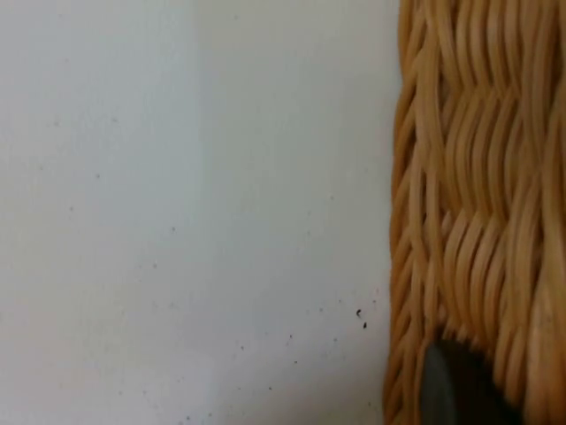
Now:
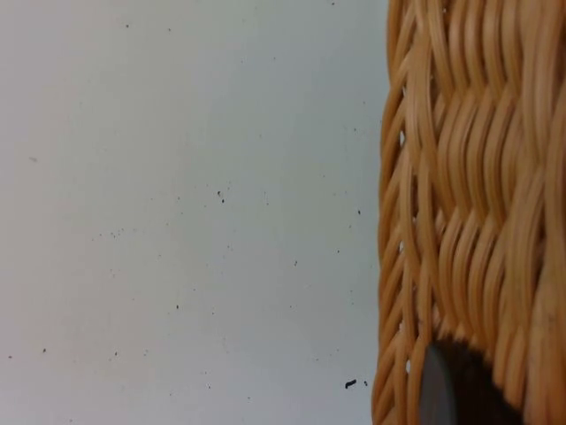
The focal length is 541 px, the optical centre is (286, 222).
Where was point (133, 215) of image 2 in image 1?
[209, 392]
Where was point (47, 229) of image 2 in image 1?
out of view
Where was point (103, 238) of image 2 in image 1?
out of view
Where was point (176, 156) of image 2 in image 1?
[290, 255]
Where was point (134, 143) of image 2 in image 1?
[210, 243]
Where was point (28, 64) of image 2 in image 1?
out of view
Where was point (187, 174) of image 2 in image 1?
[310, 288]
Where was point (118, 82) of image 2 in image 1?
[173, 112]
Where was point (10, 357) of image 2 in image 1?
out of view
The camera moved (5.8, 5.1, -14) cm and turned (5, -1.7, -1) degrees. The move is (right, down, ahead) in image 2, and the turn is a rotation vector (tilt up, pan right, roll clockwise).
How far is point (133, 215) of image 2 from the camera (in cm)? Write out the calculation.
In image 1: (209, 392)
Lens distortion: small
With the camera's turn undone = (209, 392) rotated by (-5, 1.7, 1) degrees = (220, 443)
Parallax in y = 443 − 215 = 228 px
Pixels from centre = 443 − 222 = 221 px
Depth = (focal length × move down − pixels from centre × move ahead) ÷ parallax = (541 × 5.1 − 221 × (-14)) ÷ 228 = (2759.1 − (-3094)) ÷ 228 = 5853.1 ÷ 228 = 25.7 cm
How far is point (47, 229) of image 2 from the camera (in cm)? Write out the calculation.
In image 1: out of view, so can't triangulate
Depth ≈ 24.0 cm
